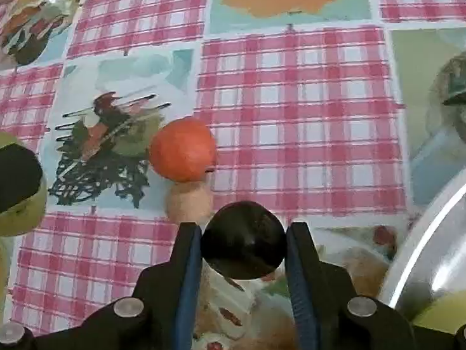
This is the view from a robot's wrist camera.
A helper must lay a rope straight from the camera to one object. Which requires the longest rope, the small dark round fruit near (243, 237) or the little tan round fruit near (188, 202)?
Answer:
the little tan round fruit
Which fits the blank to make this false, farther from or closer to: 'the small orange round fruit near (181, 146) is ___ the camera than the small dark round fruit near (243, 237)'?
Answer:
closer to
Rejecting the object shown higher in the frame, which of the small orange round fruit near (181, 146) or the little tan round fruit near (188, 202) would be chosen?
Answer:
the little tan round fruit
